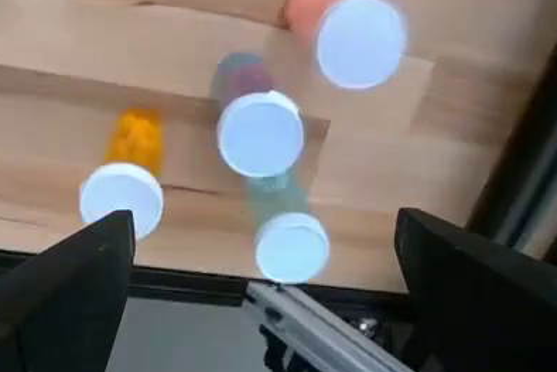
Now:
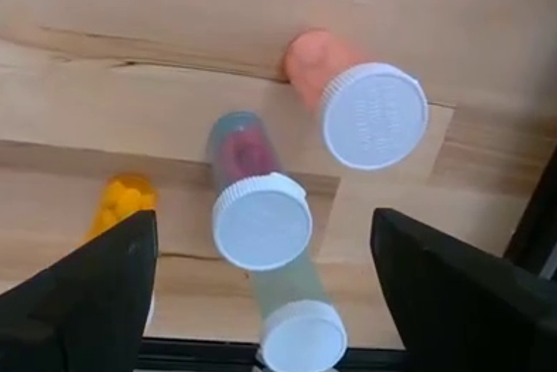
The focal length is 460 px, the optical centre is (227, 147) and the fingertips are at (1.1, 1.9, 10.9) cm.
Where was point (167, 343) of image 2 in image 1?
[165, 273]
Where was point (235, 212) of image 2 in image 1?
[239, 120]
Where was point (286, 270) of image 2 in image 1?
[279, 193]
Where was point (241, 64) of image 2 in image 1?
[246, 9]
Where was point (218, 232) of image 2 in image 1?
[222, 144]
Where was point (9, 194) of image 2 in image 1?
[31, 121]
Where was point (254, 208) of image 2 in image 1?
[254, 115]
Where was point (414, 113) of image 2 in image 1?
[396, 37]
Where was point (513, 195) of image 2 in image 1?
[486, 145]
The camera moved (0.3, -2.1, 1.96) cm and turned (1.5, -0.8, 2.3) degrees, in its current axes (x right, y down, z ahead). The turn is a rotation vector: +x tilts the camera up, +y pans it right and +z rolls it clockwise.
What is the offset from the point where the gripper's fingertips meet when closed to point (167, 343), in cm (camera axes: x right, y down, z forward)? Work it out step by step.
Same point in image 1: (165, 273)
Lens distortion: small
Without the rotation = (165, 273) rotated by (-1.5, 0.8, -2.3) degrees = (176, 288)
Shift in y = 288 − 343 = -55 px
Pixels from centre = 288 − 147 = 141 px
Depth = (focal length × move down − pixels from centre × move ahead) / shift = (460 × (-2.1) − 141 × 1.96) / (-55) = (-966 − 276.36) / (-55) = -1242.36 / (-55) = 22.6 cm
Right of the camera = (x − centre x) × depth / focal length = (167 − 227) × 22.6 / 460 = -2.9 cm
Down from the camera = (y − centre y) × depth / focal length = (343 − 147) × 22.6 / 460 = 9.6 cm
Offset = (right, down, depth) − fingertips = (-2.9, 9.6, 22.6) − (1.1, 1.9, 10.9) = (-4.0, 7.7, 11.7) cm
If I closed now, would that point be between the fingertips? no
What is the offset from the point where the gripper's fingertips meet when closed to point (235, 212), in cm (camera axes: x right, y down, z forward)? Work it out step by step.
Same point in image 1: (239, 120)
Lens distortion: small
Without the rotation = (239, 120) rotated by (-1.5, 0.8, -2.3) degrees = (245, 131)
Shift in y = 131 − 212 = -81 px
Pixels from centre = 131 − 147 = -16 px
Depth = (focal length × move down − pixels from centre × move ahead) / shift = (460 × (-2.1) − (-16) × 1.96) / (-81) = (-966 − (-31.36)) / (-81) = -934.64 / (-81) = 11.5 cm
Right of the camera = (x − centre x) × depth / focal length = (235 − 227) × 11.5 / 460 = 0.2 cm
Down from the camera = (y − centre y) × depth / focal length = (212 − 147) × 11.5 / 460 = 1.6 cm
Offset = (right, down, depth) − fingertips = (0.2, 1.6, 11.5) − (1.1, 1.9, 10.9) = (-0.9, -0.3, 0.6) cm
If I closed now, would that point be between the fingertips? maybe
